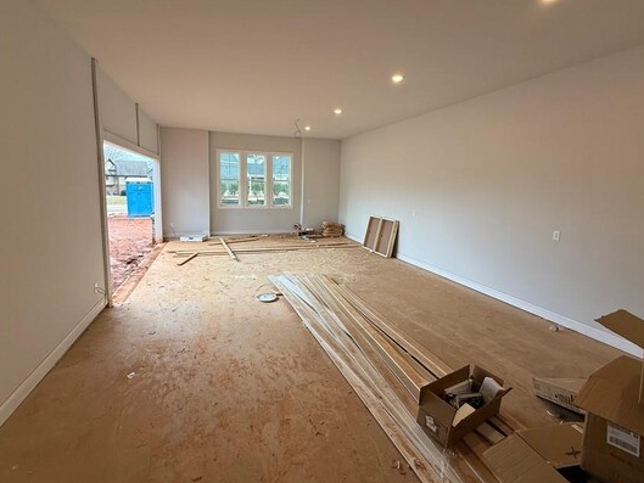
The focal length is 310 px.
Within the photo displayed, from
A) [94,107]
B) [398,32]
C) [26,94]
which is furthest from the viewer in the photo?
[94,107]

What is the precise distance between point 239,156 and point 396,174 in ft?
13.1

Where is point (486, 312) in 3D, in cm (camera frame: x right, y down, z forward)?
(191, 80, 366)

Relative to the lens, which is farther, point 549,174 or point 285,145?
point 285,145

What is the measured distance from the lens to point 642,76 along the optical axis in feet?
8.50

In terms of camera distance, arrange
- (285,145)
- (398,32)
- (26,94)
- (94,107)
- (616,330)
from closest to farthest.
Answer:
1. (616,330)
2. (26,94)
3. (398,32)
4. (94,107)
5. (285,145)

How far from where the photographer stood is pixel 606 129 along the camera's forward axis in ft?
9.43

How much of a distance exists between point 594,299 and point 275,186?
670 centimetres

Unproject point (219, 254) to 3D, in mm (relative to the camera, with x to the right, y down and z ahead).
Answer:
(-1985, 228, 5916)

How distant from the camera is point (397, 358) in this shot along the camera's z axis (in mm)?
2544

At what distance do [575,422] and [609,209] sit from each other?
216cm

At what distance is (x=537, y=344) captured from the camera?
2.95 metres

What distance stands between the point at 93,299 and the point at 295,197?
5.74 m

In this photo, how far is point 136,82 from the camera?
3.68 metres

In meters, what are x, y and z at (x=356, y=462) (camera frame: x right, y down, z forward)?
(0.17, 1.14, 1.68)

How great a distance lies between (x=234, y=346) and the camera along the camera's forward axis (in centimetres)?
275

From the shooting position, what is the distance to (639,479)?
1.26 metres

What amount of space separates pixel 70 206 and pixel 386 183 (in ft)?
17.4

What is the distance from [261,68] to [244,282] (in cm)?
277

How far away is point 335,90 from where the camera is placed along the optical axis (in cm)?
396

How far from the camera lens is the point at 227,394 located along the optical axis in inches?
84.2

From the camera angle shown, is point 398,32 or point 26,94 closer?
point 26,94

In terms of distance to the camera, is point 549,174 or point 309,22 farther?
point 549,174
